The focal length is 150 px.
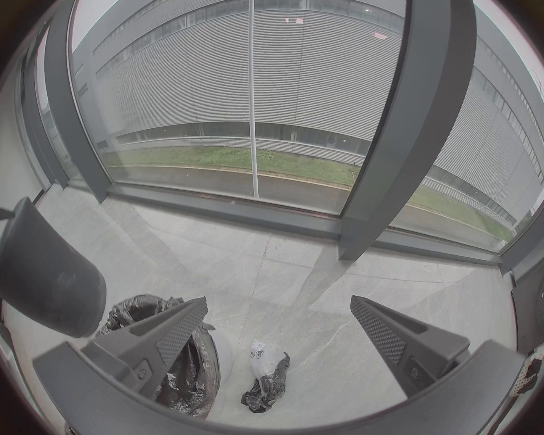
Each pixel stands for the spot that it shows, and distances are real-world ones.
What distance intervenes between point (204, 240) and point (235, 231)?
0.399ft

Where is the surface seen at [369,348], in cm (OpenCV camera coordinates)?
(28.5, 38.2, 31.4)

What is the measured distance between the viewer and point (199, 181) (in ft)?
2.027

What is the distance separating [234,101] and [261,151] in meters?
0.172

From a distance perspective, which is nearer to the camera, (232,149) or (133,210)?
(232,149)

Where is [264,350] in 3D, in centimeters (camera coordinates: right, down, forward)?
(-1.8, 31.6, 29.5)

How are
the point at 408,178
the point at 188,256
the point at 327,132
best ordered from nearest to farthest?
1. the point at 408,178
2. the point at 327,132
3. the point at 188,256

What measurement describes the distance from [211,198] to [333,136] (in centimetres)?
52.3

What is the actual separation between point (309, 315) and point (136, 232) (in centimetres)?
77.5

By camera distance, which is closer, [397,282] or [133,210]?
[397,282]

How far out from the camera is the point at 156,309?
18.9 cm

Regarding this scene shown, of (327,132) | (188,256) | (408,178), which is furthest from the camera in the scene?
(188,256)

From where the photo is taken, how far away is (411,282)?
0.437 metres

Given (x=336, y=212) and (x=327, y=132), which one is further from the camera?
(x=336, y=212)

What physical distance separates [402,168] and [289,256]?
41.6 cm

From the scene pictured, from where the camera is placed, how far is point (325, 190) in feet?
1.701

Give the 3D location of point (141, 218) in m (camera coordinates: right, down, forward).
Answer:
(-0.629, 0.002, 0.614)

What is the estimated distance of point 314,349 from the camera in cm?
32.9

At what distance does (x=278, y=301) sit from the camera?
0.424m

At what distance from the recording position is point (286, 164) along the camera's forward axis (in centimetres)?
48.4

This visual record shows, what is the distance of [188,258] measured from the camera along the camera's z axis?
0.502 m

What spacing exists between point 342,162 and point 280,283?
0.422m

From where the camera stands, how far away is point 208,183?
0.614 metres
